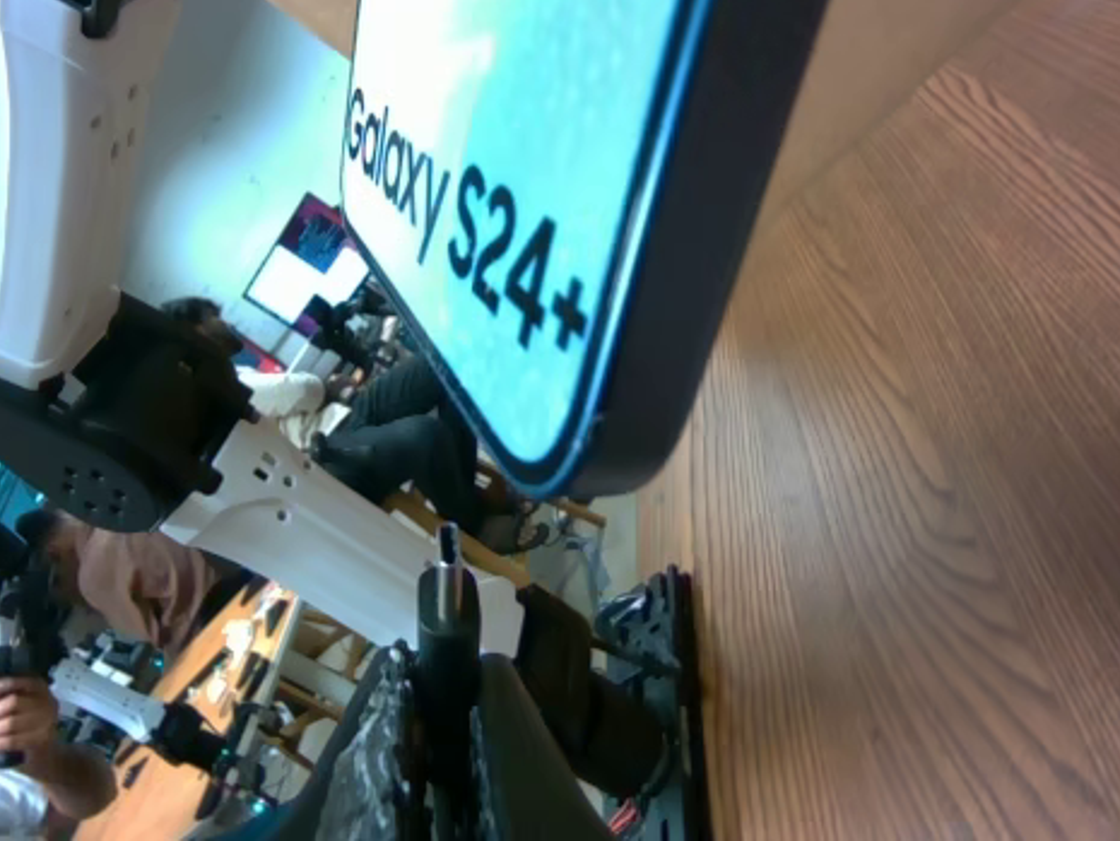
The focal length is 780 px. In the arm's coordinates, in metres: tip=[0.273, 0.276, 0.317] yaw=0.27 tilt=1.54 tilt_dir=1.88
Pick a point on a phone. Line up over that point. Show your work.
Phone: at (572, 102)
Where the gripper would land: below the picture
Offset right in the picture ≈ 0.057 m
Offset up in the picture ≈ -0.017 m (as if seen from straight overhead; perspective puts the point's pixel above the landing spot)
Picture right, in the arm's axes = (cos(yaw), sin(yaw)) = (cos(0.27), sin(0.27)) = (0.964, 0.267)
Picture up, in the arm's axes = (-sin(yaw), cos(yaw)) = (-0.267, 0.964)
Move = offset right * picture right + offset up * picture up = 0.057 * (0.964, 0.267) + (-0.017) * (-0.267, 0.964) = (0.059, -0.001) m
Target = tip + move = (0.273, 0.276) + (0.059, -0.001) = (0.332, 0.275) m
Distance to move = sqrt(0.059^2 + (-0.001)^2) = 0.059 m
Already lined up (within 0.02 m)? 0.059 >= 0.02, so no
